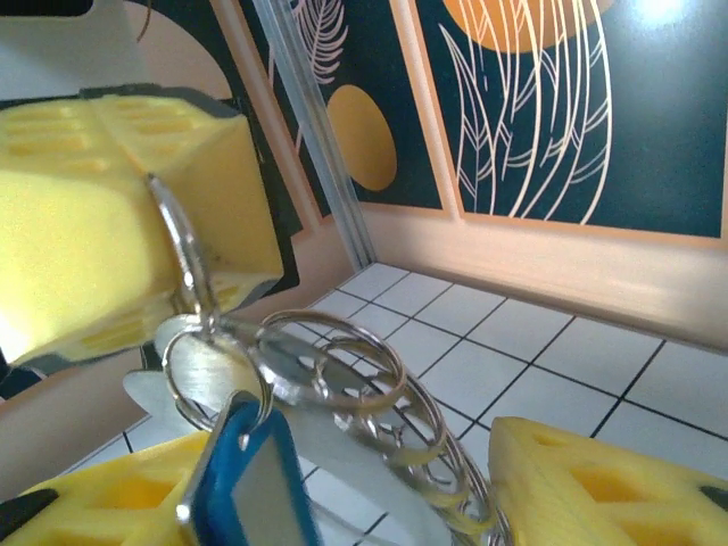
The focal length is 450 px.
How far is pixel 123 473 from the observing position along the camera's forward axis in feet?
0.231

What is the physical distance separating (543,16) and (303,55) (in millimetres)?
425

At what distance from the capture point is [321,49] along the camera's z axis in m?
0.701

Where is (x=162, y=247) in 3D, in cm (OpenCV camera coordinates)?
(-2.7, -0.4, 6.0)

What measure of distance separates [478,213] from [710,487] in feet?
1.935

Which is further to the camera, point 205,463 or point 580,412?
point 580,412

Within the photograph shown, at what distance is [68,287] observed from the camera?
64mm

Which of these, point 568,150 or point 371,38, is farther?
point 371,38

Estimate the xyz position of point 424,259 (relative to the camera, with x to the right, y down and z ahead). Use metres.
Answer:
(0.106, -0.031, 0.782)

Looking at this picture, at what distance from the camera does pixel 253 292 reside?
0.306 feet

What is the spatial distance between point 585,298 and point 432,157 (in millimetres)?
279

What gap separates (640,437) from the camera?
393mm

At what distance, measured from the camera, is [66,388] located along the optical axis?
637 millimetres

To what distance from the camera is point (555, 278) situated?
58.3 cm

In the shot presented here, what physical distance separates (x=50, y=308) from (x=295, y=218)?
2.506 ft

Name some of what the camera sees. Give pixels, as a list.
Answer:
- keyring [341,370]
- key [245,485]

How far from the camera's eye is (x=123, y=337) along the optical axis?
0.078 meters
